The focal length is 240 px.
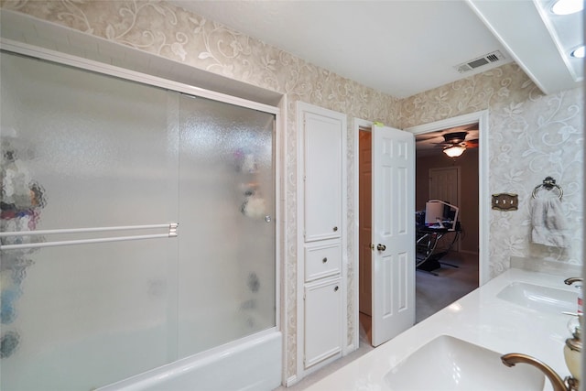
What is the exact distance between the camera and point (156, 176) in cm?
151

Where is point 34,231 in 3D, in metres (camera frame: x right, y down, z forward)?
(-1.23, 0.17, 1.16)

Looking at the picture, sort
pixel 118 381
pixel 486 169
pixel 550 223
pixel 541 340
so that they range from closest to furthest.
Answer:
pixel 541 340 < pixel 118 381 < pixel 550 223 < pixel 486 169

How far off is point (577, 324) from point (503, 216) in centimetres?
160

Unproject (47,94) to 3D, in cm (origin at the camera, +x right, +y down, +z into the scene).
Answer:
(-121, -50, 121)

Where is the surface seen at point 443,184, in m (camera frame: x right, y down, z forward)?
(3.78, -0.28, 6.14)

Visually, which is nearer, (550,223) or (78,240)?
(78,240)

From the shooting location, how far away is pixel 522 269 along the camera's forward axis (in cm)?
181

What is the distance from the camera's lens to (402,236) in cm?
246

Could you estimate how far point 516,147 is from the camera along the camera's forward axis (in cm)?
185

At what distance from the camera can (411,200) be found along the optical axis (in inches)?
101

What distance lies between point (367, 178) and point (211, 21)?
2.11 m

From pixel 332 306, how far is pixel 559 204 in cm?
173

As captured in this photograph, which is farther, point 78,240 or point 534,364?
point 78,240

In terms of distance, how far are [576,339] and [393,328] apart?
2.06 m

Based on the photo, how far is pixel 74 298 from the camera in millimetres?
1303

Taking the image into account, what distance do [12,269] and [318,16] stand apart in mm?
2041

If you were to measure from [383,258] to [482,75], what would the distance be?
69.7 inches

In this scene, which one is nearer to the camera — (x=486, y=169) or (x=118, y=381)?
(x=118, y=381)

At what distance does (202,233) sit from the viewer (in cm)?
168

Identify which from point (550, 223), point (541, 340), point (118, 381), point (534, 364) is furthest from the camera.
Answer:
point (550, 223)

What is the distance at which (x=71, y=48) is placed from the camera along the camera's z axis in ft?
4.12

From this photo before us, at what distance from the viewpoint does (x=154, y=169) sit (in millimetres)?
1496
